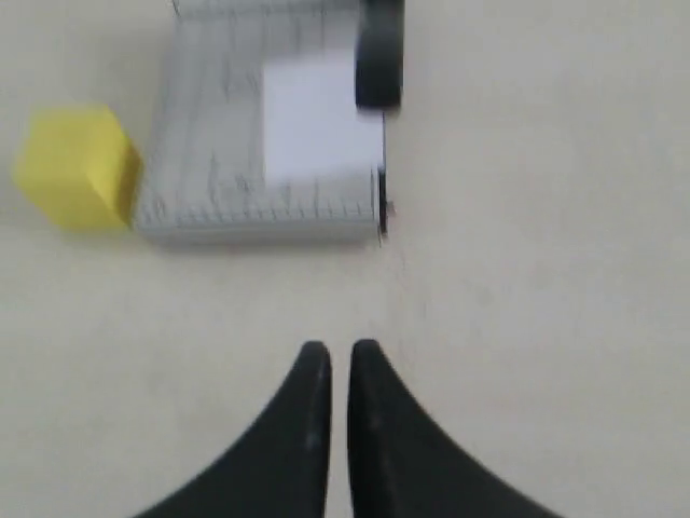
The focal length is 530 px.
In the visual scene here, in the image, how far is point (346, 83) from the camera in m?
0.424

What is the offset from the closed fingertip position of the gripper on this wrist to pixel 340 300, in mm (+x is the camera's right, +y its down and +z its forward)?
(-2, 14, 260)

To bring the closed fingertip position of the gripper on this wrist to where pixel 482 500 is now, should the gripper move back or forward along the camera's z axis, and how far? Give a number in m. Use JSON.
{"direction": "back", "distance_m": 0.058}

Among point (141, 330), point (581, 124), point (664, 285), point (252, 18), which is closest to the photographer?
point (664, 285)

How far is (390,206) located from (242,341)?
0.490 feet

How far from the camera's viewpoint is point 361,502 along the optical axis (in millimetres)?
82

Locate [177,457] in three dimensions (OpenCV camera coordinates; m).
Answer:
(-0.106, 0.140, 0.340)

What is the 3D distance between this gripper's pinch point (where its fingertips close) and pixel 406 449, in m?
0.046

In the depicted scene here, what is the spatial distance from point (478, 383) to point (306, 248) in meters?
0.153

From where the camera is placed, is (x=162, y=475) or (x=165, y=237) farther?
(x=165, y=237)

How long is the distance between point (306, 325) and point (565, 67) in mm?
307

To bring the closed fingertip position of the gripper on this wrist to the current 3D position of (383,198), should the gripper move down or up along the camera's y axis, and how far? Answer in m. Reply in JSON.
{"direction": "up", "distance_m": 0.057}

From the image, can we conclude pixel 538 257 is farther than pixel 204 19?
No

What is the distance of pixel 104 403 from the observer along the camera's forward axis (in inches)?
14.35

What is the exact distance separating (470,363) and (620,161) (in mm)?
197

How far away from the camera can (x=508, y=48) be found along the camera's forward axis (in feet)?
1.548

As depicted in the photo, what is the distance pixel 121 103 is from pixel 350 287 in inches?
11.42

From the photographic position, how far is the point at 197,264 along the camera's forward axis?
40.9cm

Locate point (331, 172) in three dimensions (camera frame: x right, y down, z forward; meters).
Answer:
(-0.009, -0.047, 0.386)

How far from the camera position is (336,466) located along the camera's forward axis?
0.327 metres

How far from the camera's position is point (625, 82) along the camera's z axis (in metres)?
0.439

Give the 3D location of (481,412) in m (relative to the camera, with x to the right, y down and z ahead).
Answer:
(0.085, 0.109, 0.331)

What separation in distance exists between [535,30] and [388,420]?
476 mm

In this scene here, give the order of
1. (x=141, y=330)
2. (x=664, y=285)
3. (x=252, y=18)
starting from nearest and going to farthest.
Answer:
1. (x=664, y=285)
2. (x=141, y=330)
3. (x=252, y=18)

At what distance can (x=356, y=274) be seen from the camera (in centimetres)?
38.9

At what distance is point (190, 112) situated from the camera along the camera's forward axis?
42.9 centimetres

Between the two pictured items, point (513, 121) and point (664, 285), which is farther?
point (513, 121)
